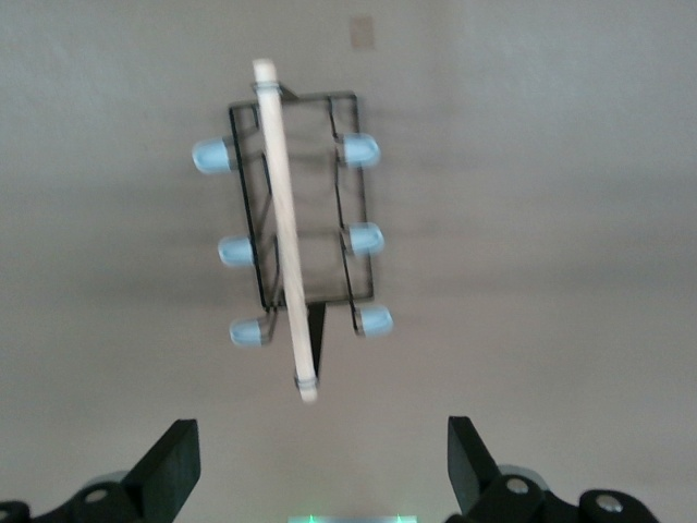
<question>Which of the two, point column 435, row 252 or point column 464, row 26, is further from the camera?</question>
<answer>point column 435, row 252</answer>
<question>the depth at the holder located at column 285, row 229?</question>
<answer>about 11.2 in</answer>
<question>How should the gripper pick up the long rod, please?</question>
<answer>Please grip it gently around its middle.</answer>
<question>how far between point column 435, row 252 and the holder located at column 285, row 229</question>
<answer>about 9.8 in</answer>
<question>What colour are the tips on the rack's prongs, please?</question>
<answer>Light blue.</answer>
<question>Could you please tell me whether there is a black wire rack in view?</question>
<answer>Yes, there is a black wire rack in view.</answer>
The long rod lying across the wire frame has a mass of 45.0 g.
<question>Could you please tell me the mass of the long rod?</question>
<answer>The long rod has a mass of 45.0 g.</answer>
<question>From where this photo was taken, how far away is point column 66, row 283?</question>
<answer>about 19.5 in</answer>
